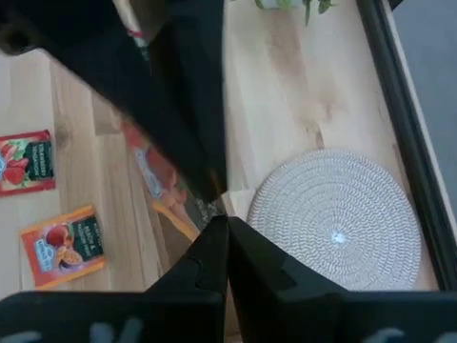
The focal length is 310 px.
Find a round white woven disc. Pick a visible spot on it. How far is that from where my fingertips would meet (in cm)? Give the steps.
Where the fingertips would meet: at (225, 226), depth ≈ 10.9 cm
Round white woven disc: at (331, 211), depth ≈ 34.5 cm
Ahead = object depth − fingertip depth = 34.5 − 10.9 = 23.6 cm
Right of the fingertips ≈ 14.2 cm
Down from the fingertips ≈ 2.3 cm
Straight-line distance = √(ahead² + right² + down²) = √(23.6² + 14.2² + 2.3²) = 27.6 cm
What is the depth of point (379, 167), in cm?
35.9
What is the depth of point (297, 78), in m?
0.381
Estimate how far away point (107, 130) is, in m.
0.346
